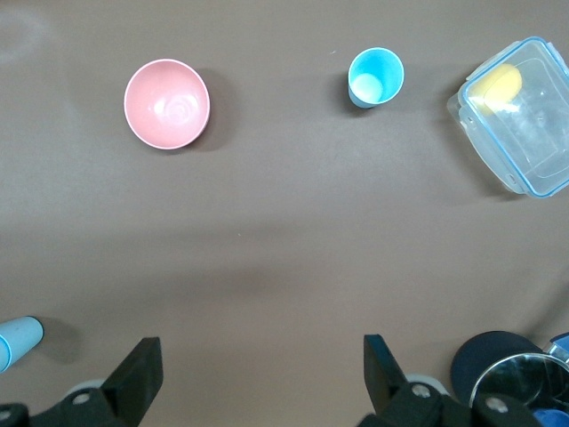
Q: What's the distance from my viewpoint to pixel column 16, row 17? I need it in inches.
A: approx. 22.8 in
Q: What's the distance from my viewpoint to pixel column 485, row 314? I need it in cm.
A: approx. 58.2 cm
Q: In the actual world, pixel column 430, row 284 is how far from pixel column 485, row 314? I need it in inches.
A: approx. 4.3 in
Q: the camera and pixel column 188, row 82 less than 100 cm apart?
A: yes
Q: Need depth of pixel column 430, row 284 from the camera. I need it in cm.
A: approx. 58.2 cm
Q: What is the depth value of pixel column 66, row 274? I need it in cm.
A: approx. 62.3 cm
